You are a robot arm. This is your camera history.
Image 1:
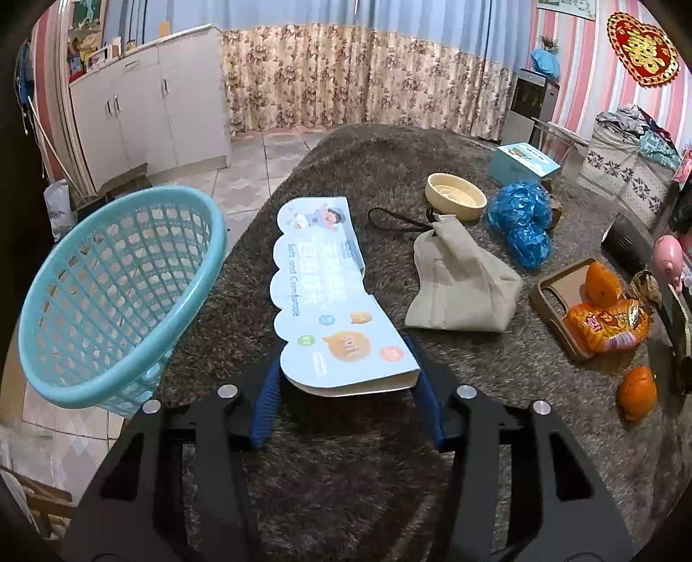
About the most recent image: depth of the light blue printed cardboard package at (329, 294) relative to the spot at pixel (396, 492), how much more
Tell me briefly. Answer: Something like 6.1 cm.
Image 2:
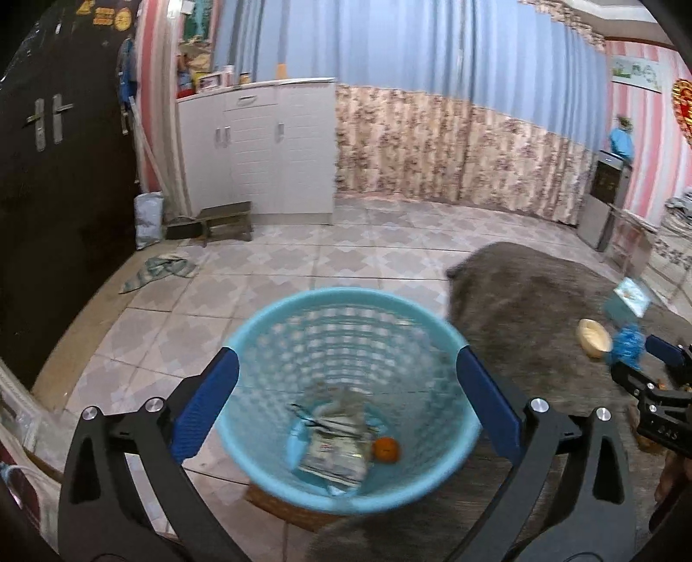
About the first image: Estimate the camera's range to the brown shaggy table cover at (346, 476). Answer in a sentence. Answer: I'd say 8.7 cm.
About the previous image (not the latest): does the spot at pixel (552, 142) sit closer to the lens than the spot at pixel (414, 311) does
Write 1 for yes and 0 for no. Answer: 0
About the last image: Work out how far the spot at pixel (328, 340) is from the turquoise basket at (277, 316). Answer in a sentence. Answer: I get 9.1 cm.
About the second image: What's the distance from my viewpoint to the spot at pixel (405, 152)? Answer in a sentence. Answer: The spot at pixel (405, 152) sits about 198.3 cm away.
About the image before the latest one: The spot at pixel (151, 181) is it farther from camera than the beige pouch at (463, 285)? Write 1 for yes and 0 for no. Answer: 1
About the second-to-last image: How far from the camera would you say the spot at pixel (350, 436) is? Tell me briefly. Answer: Somewhere near 10.0 cm.
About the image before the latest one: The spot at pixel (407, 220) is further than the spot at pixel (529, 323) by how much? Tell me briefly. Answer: About 5.5 cm further away.
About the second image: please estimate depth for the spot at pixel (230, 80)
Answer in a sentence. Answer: It's about 119.5 cm away.
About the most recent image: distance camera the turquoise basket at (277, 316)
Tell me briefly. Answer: 29.4 cm or so.
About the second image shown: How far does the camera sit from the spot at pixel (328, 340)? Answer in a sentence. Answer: The spot at pixel (328, 340) sits about 35.3 cm away.
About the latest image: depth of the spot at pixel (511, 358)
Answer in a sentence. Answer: I'd say 23.7 cm.
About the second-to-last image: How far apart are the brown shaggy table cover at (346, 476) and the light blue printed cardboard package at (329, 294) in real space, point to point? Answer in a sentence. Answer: I get 9.1 cm.
